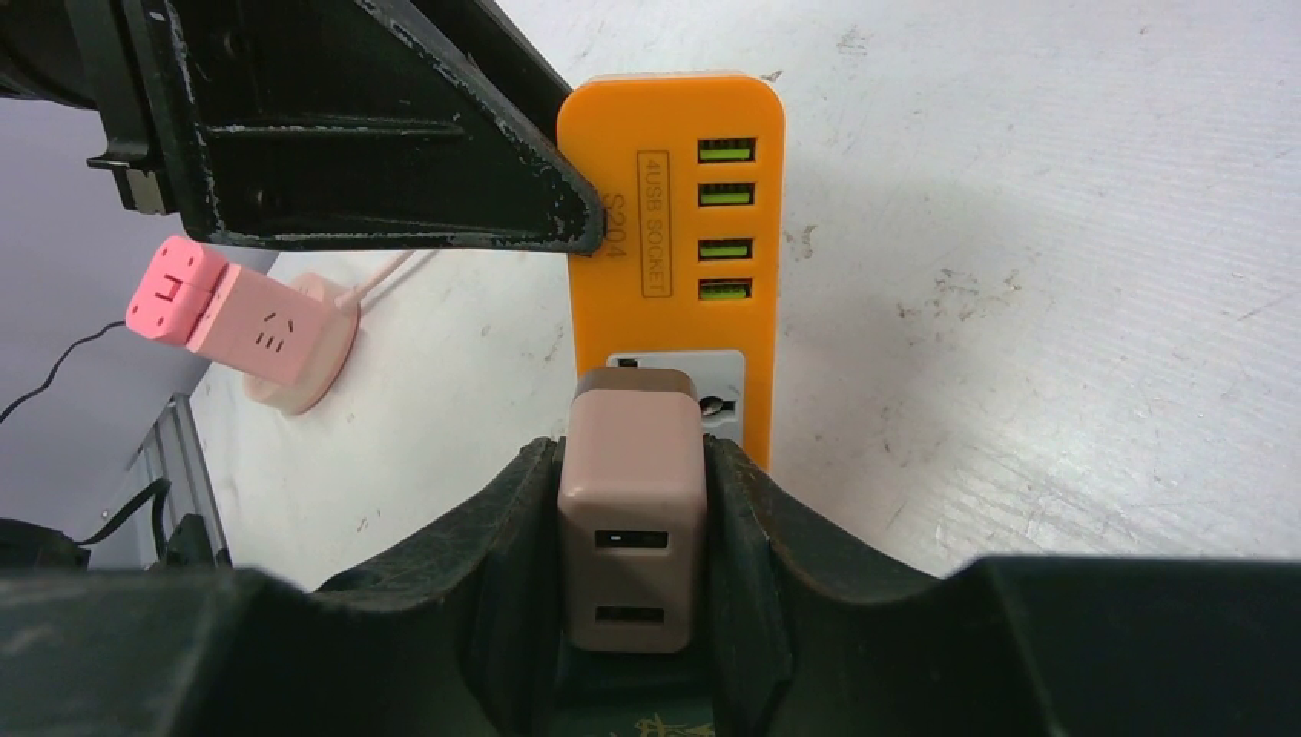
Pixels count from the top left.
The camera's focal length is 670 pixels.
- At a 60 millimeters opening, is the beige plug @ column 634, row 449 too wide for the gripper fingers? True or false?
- False.
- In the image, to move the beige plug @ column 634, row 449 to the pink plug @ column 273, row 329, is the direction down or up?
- Up.
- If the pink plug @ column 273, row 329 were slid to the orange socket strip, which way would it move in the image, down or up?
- Up.
